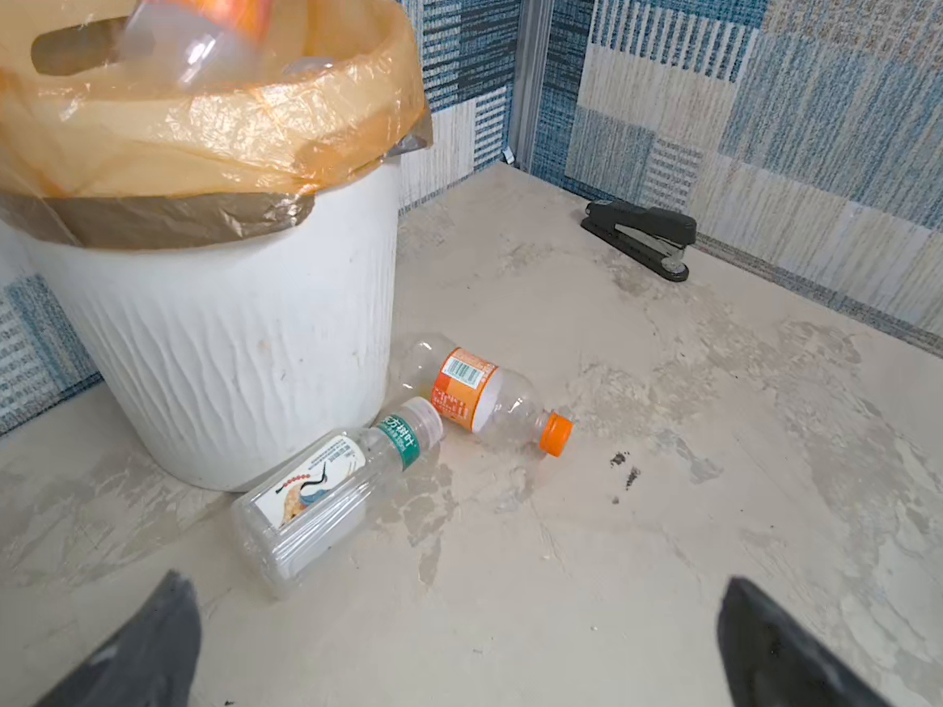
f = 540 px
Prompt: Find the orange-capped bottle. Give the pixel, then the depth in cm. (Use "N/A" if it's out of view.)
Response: 481,398, 44.0 centimetres

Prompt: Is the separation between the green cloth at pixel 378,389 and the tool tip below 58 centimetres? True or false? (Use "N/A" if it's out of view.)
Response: N/A

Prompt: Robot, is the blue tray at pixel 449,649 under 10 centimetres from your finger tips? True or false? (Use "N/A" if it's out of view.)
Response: N/A

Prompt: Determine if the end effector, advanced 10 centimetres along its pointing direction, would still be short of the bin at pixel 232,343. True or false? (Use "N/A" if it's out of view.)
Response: True.

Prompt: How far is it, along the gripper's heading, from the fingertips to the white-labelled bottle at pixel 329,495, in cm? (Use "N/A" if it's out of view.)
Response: 20.6 centimetres.

